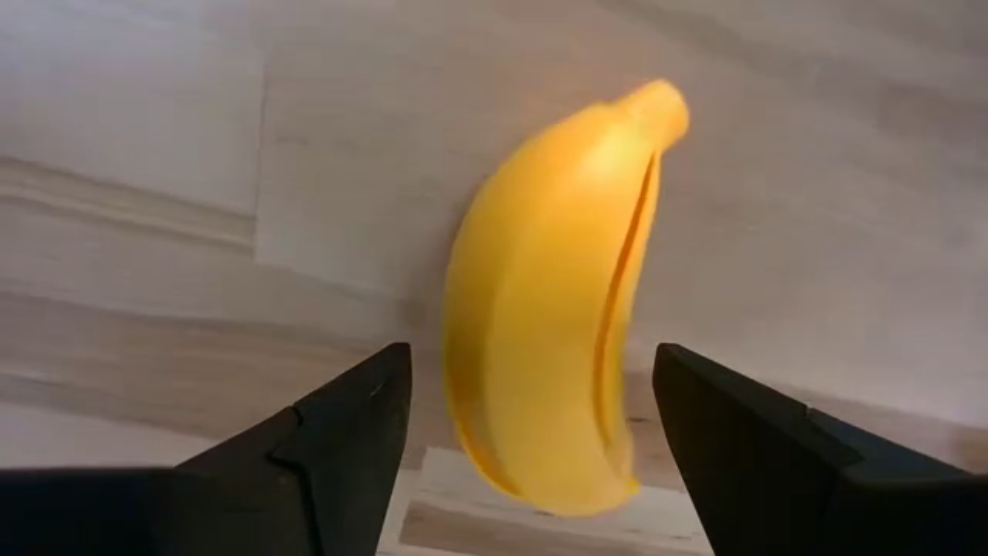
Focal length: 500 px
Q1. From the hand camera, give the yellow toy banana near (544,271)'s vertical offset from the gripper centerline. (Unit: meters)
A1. 0.028 m up.

